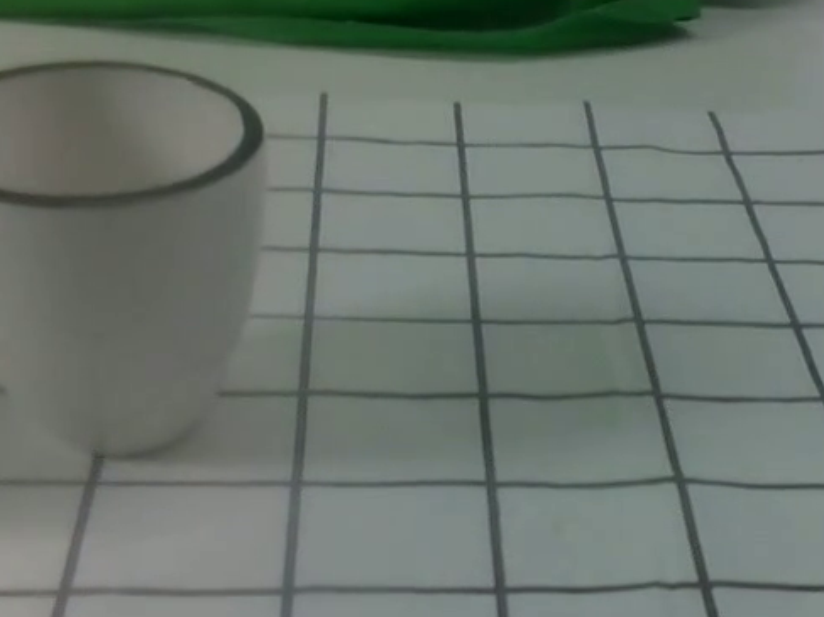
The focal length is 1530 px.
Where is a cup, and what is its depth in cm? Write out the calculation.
Pixel: (90, 164)
Edge pixels: (83, 63), (83, 447)
Size in pixels = 447 − 63 = 384 px
Actual size ≈ 9.3 cm
Distance from the camera = focal length × actual size ÷ size in pixels = 1530 × 9.3 ÷ 384 = 37.1 cm
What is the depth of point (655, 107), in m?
0.574
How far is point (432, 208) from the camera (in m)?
0.495
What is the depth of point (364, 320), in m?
0.437
